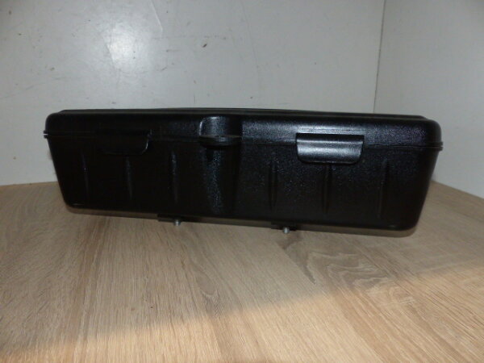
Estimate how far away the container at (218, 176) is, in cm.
43.8
